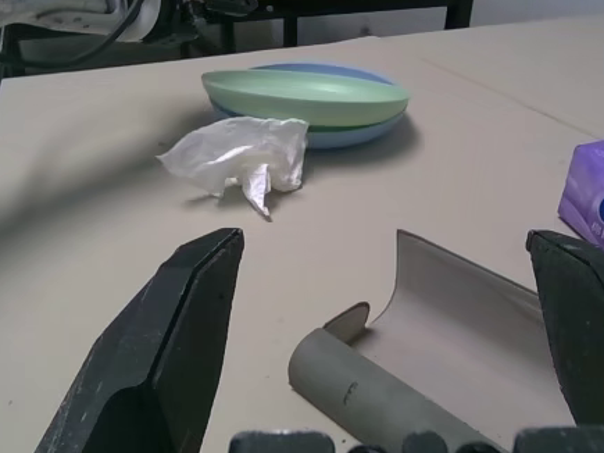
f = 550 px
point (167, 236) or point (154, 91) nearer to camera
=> point (167, 236)
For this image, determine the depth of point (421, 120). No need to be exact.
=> 55 cm
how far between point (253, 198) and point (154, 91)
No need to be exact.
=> 26 cm
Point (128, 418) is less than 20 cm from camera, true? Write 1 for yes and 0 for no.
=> 1
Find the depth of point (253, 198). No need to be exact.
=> 39 cm
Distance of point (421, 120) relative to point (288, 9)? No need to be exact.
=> 76 cm
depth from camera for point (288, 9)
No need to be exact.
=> 119 cm
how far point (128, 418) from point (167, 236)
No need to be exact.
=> 29 cm
